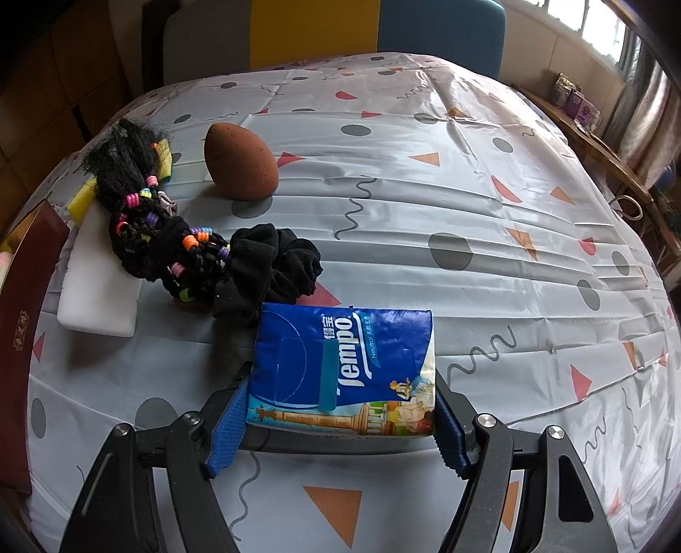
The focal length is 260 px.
between the spot at (325, 354) and the spot at (441, 361) which is further from camera -> spot at (441, 361)
Determine whether the spot at (301, 339) or the spot at (141, 331) is closer to the camera. -> spot at (301, 339)
Is the spot at (358, 123) less than 10 centimetres away from where the picture was taken? Reply YES or NO. -> NO
